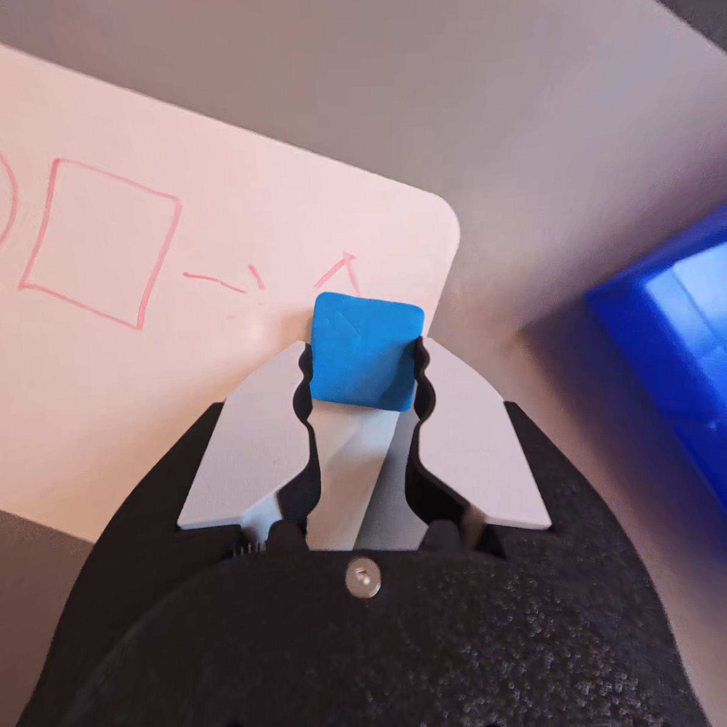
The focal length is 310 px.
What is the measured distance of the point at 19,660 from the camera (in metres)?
0.16

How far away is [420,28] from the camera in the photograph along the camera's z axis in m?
0.16

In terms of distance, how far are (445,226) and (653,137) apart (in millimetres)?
116

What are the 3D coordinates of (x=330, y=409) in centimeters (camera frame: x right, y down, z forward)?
(-1.7, 2.4, 15.9)

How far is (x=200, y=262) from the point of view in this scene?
0.16m

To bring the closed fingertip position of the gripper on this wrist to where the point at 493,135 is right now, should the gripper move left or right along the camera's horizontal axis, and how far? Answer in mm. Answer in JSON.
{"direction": "right", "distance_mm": 68}

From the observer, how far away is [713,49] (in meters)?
0.16

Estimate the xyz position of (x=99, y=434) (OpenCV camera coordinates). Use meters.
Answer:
(-0.139, 0.038, 0.161)

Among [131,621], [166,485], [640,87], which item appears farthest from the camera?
[640,87]

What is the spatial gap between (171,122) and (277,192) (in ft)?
0.22

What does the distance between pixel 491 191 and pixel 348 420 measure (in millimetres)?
140

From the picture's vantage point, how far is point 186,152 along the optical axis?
0.16 metres

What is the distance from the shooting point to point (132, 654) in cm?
4.2

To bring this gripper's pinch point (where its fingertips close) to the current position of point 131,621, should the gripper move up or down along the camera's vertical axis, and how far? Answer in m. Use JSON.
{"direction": "down", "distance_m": 0.049}

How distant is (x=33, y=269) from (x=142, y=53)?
0.13 metres

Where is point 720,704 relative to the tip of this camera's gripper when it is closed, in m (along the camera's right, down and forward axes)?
(0.186, 0.186, 0.015)

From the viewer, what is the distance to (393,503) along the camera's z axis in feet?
0.53

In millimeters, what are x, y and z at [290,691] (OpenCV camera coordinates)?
(-9, 42, 39)

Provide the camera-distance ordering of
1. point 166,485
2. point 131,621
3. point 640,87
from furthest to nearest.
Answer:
point 640,87 > point 166,485 > point 131,621

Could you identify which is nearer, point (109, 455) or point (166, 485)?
point (166, 485)

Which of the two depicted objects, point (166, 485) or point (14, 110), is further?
point (14, 110)

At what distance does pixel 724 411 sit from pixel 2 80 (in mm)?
361

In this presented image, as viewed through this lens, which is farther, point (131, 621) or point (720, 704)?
point (720, 704)

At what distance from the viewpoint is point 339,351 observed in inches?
5.29

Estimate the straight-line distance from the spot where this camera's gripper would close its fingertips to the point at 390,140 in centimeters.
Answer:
11.0

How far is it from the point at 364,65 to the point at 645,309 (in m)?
0.18

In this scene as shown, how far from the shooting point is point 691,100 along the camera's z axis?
15.7 centimetres
